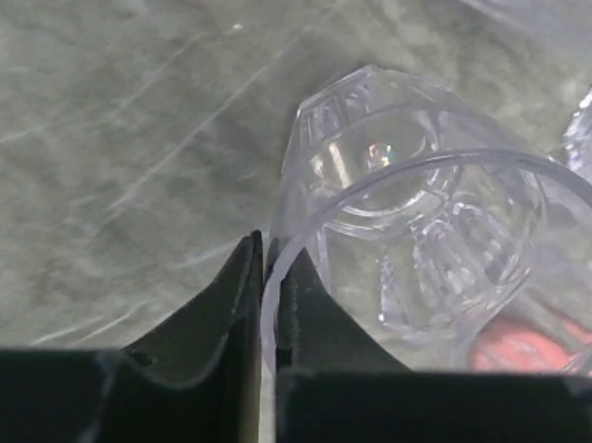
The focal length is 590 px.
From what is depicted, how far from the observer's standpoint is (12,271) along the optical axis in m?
0.195

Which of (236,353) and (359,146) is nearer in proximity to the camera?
(236,353)

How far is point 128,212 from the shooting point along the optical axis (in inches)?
7.78

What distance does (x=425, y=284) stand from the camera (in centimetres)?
25.6

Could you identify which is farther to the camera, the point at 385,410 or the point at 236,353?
the point at 236,353

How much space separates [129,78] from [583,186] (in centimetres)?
19.5

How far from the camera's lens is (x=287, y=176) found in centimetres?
20.9

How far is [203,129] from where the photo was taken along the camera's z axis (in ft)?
0.627

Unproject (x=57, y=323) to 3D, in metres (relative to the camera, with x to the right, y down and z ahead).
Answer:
(-0.084, 0.036, 0.211)

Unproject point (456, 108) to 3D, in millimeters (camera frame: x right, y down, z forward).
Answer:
(60, -43, 219)

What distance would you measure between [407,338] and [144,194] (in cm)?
13.7

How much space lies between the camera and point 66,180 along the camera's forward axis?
0.185 meters

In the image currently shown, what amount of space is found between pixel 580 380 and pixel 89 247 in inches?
7.37

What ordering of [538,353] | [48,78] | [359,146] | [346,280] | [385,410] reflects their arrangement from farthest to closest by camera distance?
1. [538,353]
2. [346,280]
3. [359,146]
4. [48,78]
5. [385,410]

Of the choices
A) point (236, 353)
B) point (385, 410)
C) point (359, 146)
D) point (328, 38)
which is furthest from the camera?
point (359, 146)

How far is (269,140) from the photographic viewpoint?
0.659ft

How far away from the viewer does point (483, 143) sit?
23.1cm

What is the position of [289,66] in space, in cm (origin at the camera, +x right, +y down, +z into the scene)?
(-0.2, -5.1, 19.0)

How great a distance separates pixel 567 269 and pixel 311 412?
0.930ft

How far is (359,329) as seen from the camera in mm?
90

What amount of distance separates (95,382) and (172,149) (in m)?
0.161

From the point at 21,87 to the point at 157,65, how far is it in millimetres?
39

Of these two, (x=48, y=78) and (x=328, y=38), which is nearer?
(x=48, y=78)
